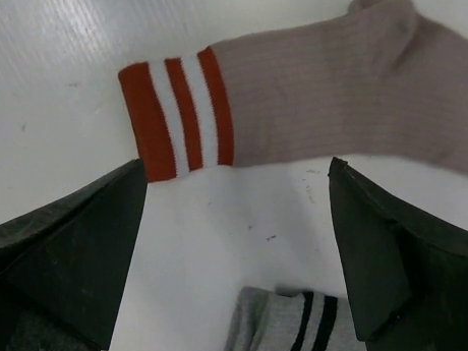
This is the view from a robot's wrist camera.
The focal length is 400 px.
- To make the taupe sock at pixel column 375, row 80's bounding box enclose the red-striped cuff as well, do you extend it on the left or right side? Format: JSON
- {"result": "left"}
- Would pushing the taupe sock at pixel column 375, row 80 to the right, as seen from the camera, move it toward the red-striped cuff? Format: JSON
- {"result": "no"}
